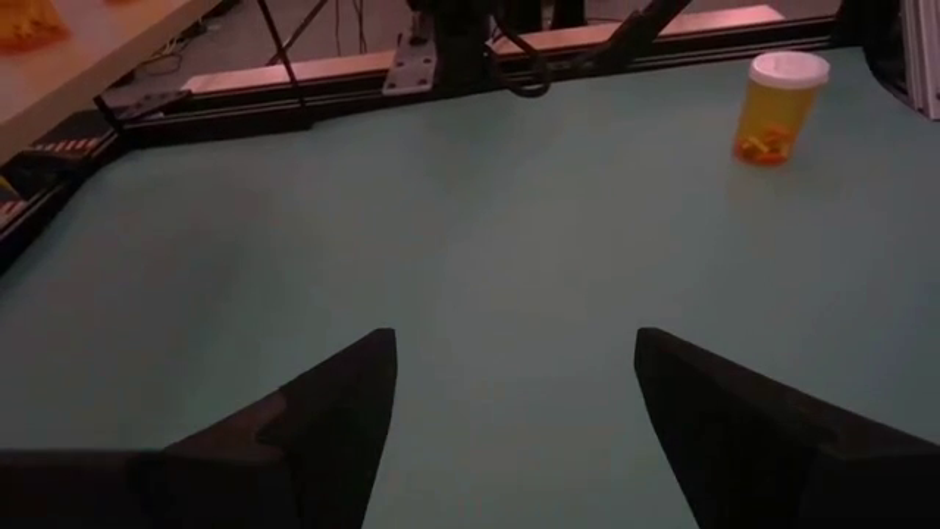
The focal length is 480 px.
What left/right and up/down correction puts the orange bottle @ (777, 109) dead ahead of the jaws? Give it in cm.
Right 19.2 cm, then up 4.8 cm.

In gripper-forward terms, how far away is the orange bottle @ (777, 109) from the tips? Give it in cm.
23.7 cm.

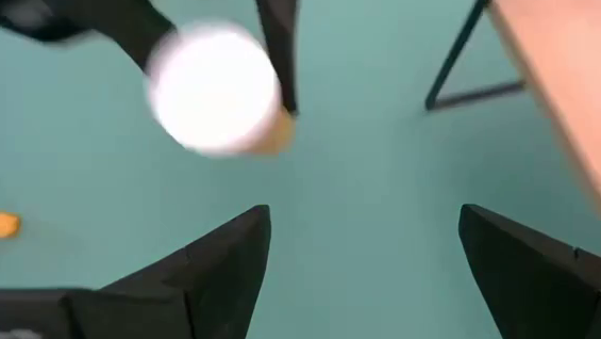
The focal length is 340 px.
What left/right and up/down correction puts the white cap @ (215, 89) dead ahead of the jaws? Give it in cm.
Left 5.1 cm, then up 3.6 cm.

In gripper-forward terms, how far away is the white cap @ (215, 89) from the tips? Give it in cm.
2.5 cm.

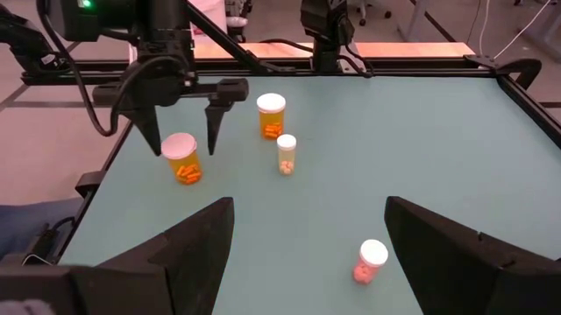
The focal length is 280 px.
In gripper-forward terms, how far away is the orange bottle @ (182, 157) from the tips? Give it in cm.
25.3 cm.

